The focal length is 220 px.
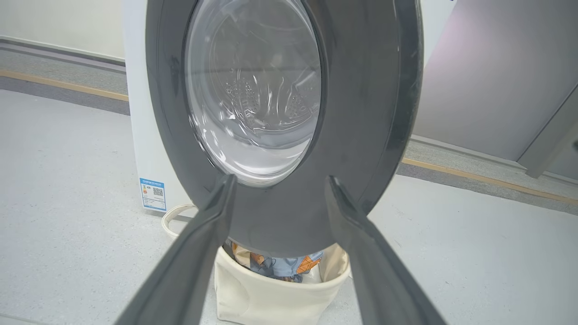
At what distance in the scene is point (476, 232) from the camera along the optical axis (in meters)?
0.97

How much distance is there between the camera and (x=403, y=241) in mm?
830

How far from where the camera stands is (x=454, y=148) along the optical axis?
1.49 meters

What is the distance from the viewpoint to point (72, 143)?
3.079 ft

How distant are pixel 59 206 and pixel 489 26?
2070 mm

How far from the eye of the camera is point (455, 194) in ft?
4.03

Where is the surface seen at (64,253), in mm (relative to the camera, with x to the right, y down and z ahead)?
(-582, 257, 544)

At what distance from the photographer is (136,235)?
0.63 m

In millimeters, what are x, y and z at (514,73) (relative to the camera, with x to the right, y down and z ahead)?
(1363, -493, 1233)

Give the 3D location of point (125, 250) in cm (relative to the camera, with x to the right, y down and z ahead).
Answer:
(-44.2, 26.1, 58.7)

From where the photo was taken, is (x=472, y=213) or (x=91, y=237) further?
(x=472, y=213)

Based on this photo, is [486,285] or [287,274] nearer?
[287,274]

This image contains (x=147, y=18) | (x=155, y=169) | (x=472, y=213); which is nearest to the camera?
(x=147, y=18)

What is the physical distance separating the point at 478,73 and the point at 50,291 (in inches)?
80.00

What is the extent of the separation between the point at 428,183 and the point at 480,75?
0.72 meters

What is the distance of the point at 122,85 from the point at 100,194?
2.693 ft

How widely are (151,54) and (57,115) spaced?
118.5 centimetres

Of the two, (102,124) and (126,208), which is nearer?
(126,208)

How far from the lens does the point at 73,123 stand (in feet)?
3.53

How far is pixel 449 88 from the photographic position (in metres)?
1.33

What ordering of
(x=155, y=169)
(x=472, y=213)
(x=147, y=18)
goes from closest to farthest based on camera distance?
(x=147, y=18), (x=155, y=169), (x=472, y=213)

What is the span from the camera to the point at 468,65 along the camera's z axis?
49.12 inches

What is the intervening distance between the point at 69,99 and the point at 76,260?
3.895 ft
